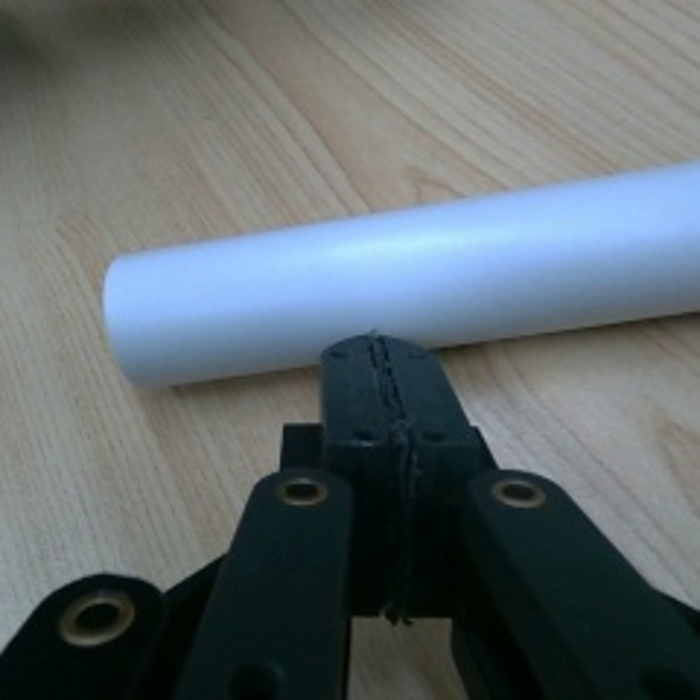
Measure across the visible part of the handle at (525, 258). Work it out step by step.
Actual size ≈ 2.4 cm
Endpoints: (515, 194), (537, 332)
Size in pixels = √((537 − 515)² + (332 − 194)²) = 140 px
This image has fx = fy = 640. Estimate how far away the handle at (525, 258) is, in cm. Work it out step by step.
Depth = focal length × actual size ÷ size in pixels = 640 × 2.4 ÷ 140 = 11.0 cm
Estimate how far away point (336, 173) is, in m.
0.146
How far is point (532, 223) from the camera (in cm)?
10.1
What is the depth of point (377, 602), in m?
0.076
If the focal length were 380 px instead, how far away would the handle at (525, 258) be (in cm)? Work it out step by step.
Depth = focal length × actual size ÷ size in pixels = 380 × 2.4 ÷ 140 = 6.5 cm
